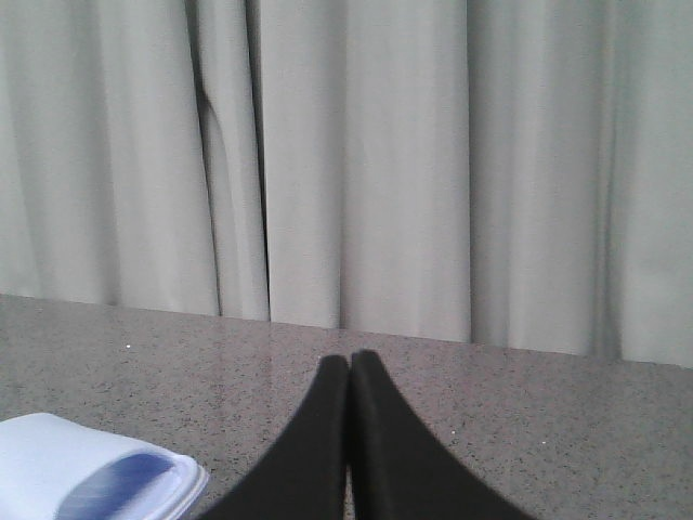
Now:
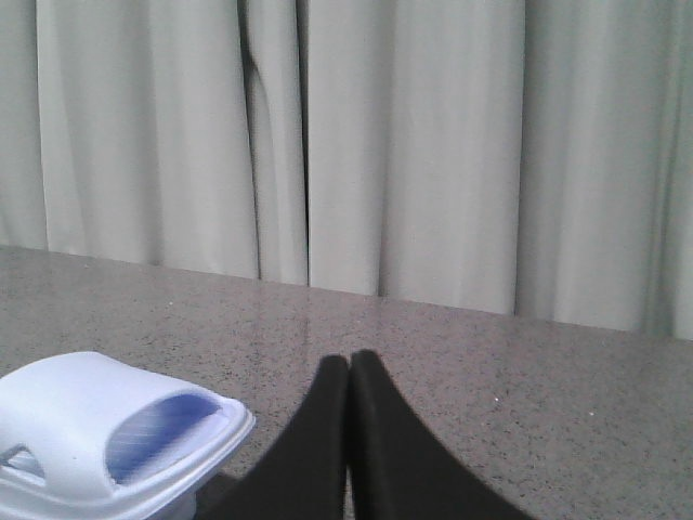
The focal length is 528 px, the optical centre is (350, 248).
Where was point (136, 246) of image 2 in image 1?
[93, 286]
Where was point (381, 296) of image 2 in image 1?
[342, 328]
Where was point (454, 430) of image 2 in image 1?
hidden
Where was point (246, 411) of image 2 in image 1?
[199, 467]
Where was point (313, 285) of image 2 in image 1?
[274, 320]
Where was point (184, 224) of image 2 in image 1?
[142, 263]
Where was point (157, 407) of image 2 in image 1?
[111, 468]
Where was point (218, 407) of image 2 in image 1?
[171, 465]
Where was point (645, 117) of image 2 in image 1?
[583, 152]
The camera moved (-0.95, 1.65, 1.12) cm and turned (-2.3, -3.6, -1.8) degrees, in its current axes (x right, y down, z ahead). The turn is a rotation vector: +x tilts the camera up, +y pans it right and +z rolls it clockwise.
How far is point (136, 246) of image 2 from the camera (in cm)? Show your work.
Match in image 1: (93, 286)
Lens distortion: small
Without the rotation = (93, 286) rotated by (2.3, 3.6, 1.8) degrees = (133, 257)
Shift in y = 257 − 246 = 11 px
Pixels from centre = 257 − 248 = 9 px
Depth = (focal length × move down − pixels from centre × move ahead) ÷ shift = (528 × 1.65 − 9 × 1.12) ÷ 11 = (871.2 − 10.08) ÷ 11 = 861.12 ÷ 11 = 78.3 cm
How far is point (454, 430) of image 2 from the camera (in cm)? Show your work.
Match in image 1: hidden, so can't triangulate
Depth ≈ 39.8 cm
